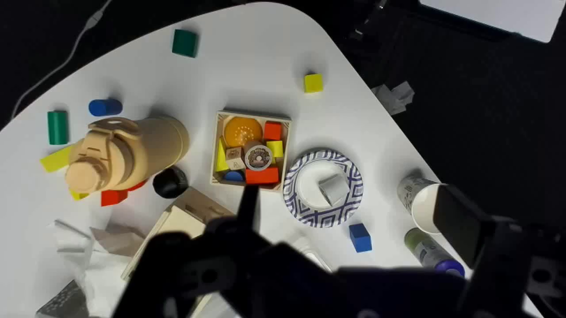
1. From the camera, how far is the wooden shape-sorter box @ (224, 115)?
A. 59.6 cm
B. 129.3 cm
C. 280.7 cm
A.
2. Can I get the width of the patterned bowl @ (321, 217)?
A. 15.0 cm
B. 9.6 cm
A.
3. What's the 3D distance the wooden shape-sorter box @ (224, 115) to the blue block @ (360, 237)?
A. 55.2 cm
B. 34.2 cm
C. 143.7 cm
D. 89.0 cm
B.
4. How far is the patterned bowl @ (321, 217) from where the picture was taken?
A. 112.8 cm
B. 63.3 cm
B.
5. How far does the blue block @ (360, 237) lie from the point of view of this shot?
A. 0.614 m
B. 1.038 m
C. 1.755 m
A.
